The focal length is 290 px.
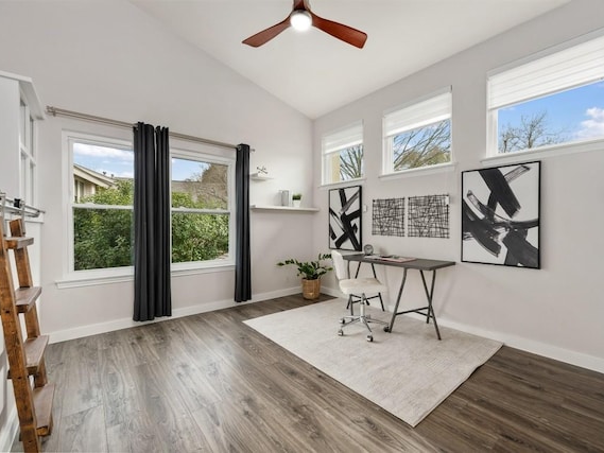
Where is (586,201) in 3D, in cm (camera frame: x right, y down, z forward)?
(239, -21, 232)

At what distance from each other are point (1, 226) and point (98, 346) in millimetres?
2125

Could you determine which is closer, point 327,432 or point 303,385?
point 327,432

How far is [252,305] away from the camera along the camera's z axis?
4.36 m

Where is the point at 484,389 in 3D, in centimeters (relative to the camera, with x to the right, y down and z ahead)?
(133, 119, 206)

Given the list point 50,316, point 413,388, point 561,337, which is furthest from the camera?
point 50,316

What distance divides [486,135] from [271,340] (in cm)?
309

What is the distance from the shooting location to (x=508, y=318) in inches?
109

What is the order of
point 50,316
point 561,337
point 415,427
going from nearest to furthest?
point 415,427
point 561,337
point 50,316

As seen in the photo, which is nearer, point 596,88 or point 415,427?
point 415,427

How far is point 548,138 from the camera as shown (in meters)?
2.60

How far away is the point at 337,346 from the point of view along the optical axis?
283cm

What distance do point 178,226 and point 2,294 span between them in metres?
2.66

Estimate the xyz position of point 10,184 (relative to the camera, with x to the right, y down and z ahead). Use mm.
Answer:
(-2086, -304, 2200)

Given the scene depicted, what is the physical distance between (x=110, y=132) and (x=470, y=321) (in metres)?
4.55

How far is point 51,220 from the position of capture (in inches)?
124

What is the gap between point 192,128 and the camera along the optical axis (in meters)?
3.99

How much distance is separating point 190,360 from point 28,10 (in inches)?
148

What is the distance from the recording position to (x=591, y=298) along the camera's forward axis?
2.31 m

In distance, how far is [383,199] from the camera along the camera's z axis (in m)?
3.96

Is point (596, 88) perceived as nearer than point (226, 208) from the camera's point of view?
Yes

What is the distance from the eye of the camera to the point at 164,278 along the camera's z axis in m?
3.64

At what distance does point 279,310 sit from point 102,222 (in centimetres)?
241
